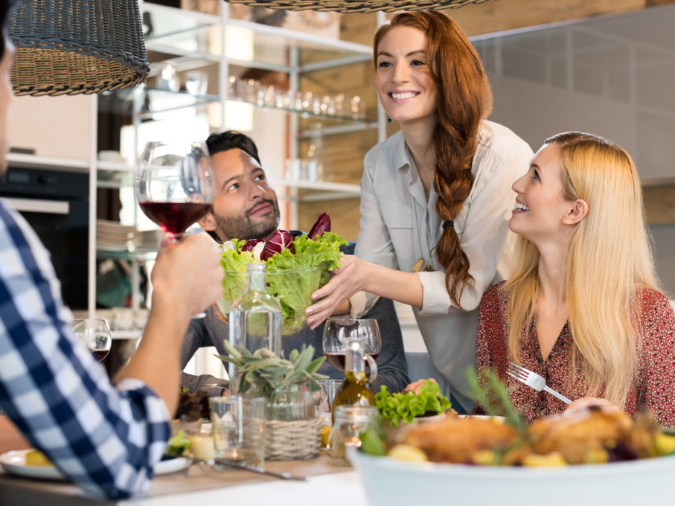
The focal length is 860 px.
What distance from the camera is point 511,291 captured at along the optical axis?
7.16 feet

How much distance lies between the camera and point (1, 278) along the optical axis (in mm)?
855

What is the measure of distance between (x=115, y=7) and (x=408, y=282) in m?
0.97

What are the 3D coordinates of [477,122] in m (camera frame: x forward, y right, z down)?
(2.28, 0.37, -0.35)

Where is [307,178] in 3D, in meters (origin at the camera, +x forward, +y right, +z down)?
(5.18, -0.18, -0.45)

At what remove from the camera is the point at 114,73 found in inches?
74.5

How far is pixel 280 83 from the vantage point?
5266mm

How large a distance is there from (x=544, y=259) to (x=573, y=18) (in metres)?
3.30

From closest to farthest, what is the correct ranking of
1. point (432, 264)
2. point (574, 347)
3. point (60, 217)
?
1. point (574, 347)
2. point (432, 264)
3. point (60, 217)

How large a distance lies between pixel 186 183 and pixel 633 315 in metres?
1.19

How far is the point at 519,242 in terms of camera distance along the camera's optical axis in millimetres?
2266

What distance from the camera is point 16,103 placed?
3.92 m

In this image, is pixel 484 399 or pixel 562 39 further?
pixel 562 39

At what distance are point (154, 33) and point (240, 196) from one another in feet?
6.95

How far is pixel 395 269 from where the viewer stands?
7.91 feet

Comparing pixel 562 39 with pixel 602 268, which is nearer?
pixel 602 268

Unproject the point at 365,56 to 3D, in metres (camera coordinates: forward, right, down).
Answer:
(5.31, 0.17, -1.21)

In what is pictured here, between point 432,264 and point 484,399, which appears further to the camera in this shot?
point 432,264

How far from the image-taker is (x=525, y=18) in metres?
5.21

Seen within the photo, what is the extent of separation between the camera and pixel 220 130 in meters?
4.59

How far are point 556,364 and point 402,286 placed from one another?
1.37 ft

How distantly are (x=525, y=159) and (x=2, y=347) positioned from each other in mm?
1737

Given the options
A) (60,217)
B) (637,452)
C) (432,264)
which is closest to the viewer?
(637,452)
